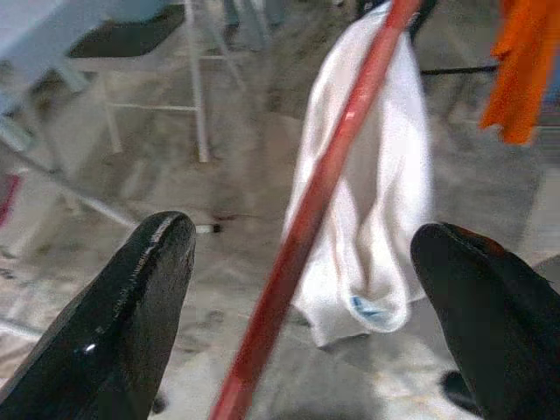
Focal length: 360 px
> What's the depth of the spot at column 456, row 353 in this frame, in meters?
The camera sees the spot at column 456, row 353 at a depth of 0.08 m.
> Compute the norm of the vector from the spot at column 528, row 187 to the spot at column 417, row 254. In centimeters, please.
distance from the spot at column 528, row 187 to the spot at column 417, row 254 is roughly 98 cm
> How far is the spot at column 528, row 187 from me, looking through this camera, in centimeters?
The depth of the spot at column 528, row 187 is 88 cm.
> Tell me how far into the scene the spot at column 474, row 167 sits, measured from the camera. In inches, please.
From the lens, the spot at column 474, row 167 is about 37 in away.
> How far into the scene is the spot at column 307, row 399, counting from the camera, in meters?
The z-distance from the camera to the spot at column 307, row 399 is 0.80 m.
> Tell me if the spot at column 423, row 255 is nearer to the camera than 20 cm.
yes
